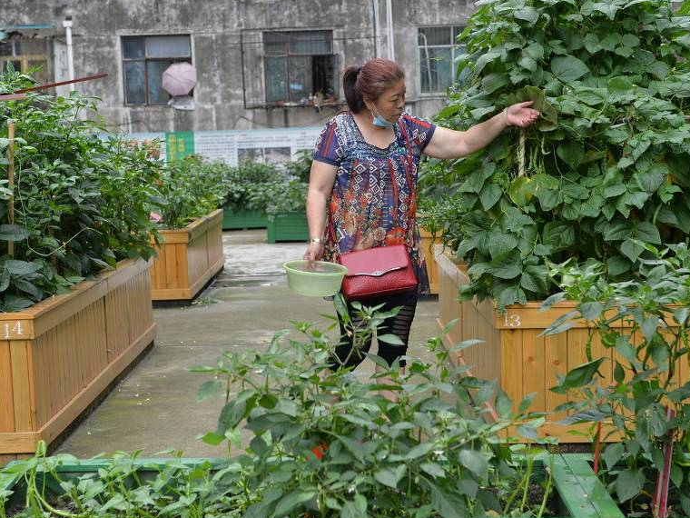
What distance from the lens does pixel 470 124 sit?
496 cm

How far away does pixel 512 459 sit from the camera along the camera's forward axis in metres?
2.60

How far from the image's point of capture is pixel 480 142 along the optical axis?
166 inches

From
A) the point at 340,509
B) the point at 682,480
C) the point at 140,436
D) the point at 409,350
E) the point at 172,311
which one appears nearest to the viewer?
the point at 340,509

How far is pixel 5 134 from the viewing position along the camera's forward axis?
17.0 ft

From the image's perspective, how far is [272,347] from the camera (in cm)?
241

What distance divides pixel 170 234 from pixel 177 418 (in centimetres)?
431

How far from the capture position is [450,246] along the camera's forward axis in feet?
19.7

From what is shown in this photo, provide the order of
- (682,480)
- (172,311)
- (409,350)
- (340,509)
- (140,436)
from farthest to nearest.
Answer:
(172,311), (409,350), (140,436), (682,480), (340,509)

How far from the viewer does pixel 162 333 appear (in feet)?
27.6

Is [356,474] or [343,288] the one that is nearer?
[356,474]

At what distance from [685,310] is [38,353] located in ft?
10.8

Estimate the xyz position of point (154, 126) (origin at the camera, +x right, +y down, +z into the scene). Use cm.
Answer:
(-454, -315, 2370)

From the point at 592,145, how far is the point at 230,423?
2.57 m

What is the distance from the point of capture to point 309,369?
2.33 metres

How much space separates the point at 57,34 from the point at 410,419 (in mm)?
22782

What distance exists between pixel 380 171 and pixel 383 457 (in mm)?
2079

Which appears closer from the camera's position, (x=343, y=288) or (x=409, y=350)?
(x=343, y=288)

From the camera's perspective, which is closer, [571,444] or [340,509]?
[340,509]

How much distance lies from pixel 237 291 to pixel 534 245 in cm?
694

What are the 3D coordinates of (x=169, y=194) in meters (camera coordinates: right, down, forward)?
(-1.77, -0.65, 10.01)

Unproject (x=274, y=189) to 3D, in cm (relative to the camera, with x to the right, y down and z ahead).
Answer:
(-125, -124, 1771)

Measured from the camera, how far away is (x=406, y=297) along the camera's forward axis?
404 cm
